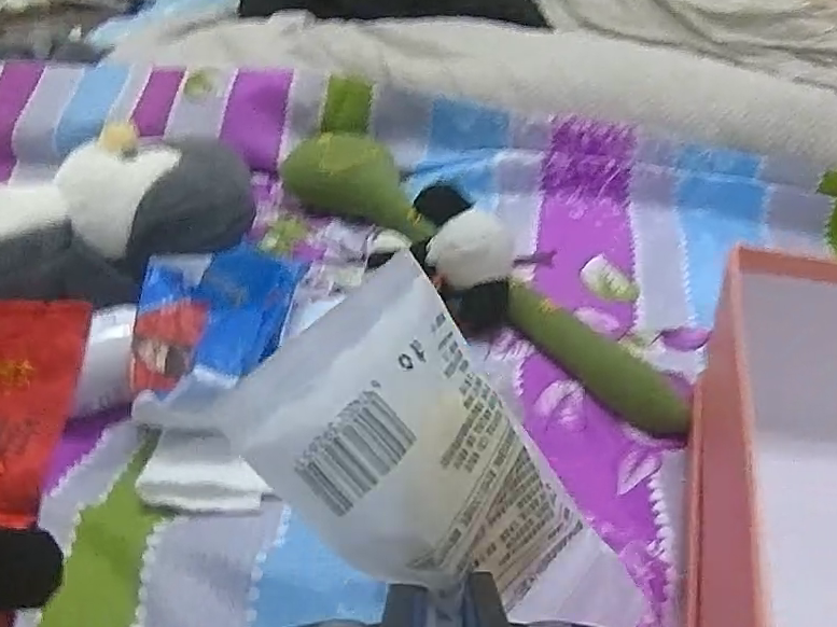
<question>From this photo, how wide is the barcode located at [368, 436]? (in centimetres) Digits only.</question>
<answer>1.4</answer>
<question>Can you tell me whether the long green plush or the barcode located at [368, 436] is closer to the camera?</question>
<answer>barcode</answer>
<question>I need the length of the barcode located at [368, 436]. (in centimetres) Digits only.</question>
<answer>2.2</answer>
